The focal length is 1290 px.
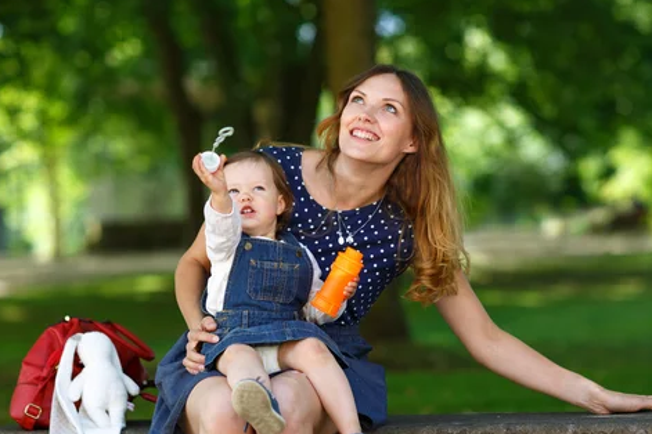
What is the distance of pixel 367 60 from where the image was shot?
1083cm

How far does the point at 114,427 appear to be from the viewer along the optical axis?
406cm

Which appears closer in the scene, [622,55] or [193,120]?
[622,55]

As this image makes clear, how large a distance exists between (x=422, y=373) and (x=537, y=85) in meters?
9.70

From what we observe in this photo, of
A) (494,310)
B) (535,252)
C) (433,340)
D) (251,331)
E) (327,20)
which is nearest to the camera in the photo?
(251,331)

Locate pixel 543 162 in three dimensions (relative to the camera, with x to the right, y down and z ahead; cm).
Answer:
(838, -211, 4958)

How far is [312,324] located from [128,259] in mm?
28632

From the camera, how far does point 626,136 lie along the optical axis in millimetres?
28098

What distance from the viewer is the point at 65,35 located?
17.3m

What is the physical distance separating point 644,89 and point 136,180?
34.9 metres

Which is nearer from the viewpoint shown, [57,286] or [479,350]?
[479,350]

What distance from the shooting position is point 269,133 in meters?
18.6

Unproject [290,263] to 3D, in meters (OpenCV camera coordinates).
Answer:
(-0.11, 0.15, 4.07)

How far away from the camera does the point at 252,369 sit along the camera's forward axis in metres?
3.70

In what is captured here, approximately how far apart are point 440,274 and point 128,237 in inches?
1205

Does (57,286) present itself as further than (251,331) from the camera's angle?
Yes

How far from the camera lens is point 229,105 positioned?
16994 mm

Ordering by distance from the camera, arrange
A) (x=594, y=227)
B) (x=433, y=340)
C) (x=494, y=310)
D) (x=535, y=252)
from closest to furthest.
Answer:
(x=433, y=340), (x=494, y=310), (x=535, y=252), (x=594, y=227)

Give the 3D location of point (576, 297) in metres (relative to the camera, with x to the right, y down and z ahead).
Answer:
(3.49, 1.13, 17.88)

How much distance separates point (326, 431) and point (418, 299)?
25.5 inches

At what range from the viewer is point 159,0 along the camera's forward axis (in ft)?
46.1

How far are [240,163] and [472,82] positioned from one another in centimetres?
1458

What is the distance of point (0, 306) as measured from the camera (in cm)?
1935
